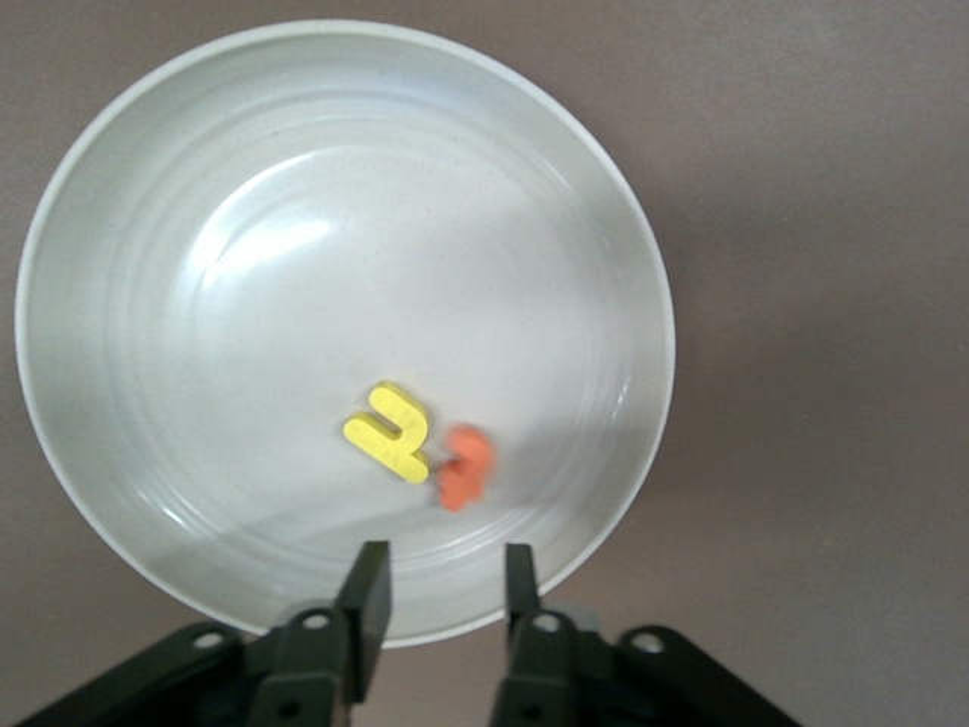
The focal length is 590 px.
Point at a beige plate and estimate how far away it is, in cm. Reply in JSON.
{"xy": [183, 182], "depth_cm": 17.6}
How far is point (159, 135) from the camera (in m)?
0.17
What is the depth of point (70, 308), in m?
0.17
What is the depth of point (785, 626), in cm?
24.4
